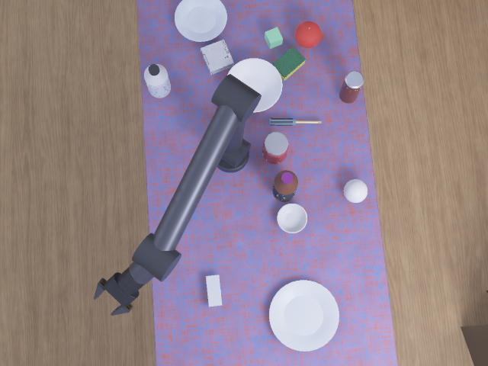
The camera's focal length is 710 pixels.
whats closer to the camera the spot at (396, 255) or the bowl at pixel (260, 80)
Answer:
the bowl at pixel (260, 80)
Can you see whether the plate at pixel (303, 316) or the spot at (94, 147) is farther from the camera?
Answer:
the spot at (94, 147)
Quick one: depth of the screwdriver at pixel (289, 122)?
Answer:
roughly 6.8 feet
Could you check which is nearer to the camera, the block at pixel (273, 37) or the spot at (133, 82)?
Answer:
the block at pixel (273, 37)
nearer the camera? the spot at (146, 217) or the spot at (225, 171)
Answer:
the spot at (225, 171)
I'm trying to figure out if the spot at (245, 75) or the spot at (390, 207) is closer to the camera. Which?
Answer:
the spot at (245, 75)
